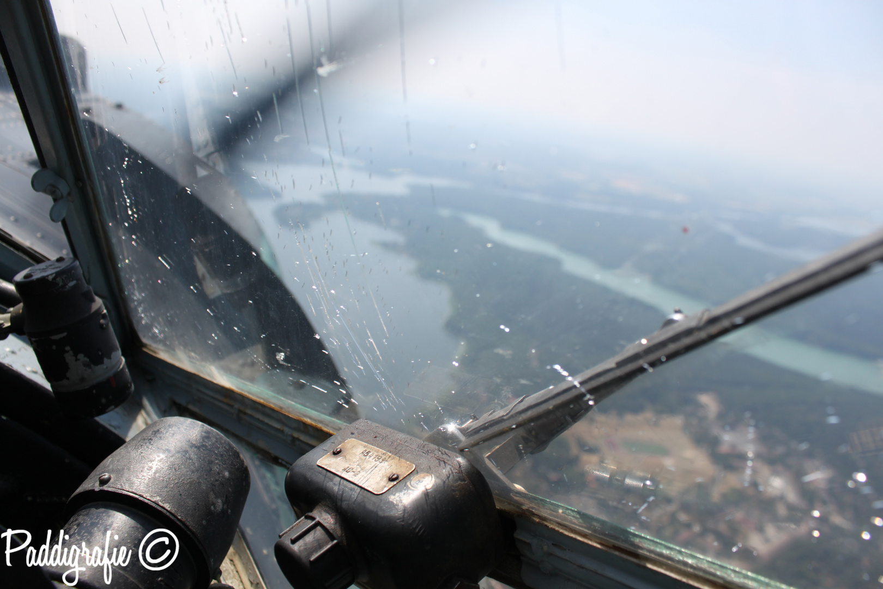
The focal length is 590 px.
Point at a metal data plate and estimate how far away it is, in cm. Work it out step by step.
Location: (366, 466)
Opposite edges: (322, 456), (410, 473)
Apparent span = sqrt((410 - 322)^2 + (473 - 456)^2) = 90 px
Physical span: about 3.8 cm
Distance from the camera = focal length * physical span / apparent span = 590 * 3.8 / 90 = 24.9 cm
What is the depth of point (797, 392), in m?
0.18
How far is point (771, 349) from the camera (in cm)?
18.8
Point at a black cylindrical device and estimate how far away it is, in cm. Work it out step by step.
Location: (72, 337)
Opposite edges: (40, 265), (105, 412)
Apparent span = sqrt((105 - 40)^2 + (412 - 265)^2) = 161 px
Physical span: about 9.9 cm
Distance from the camera = focal length * physical span / apparent span = 590 * 9.9 / 161 = 36.3 cm
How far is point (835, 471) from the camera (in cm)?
18.2
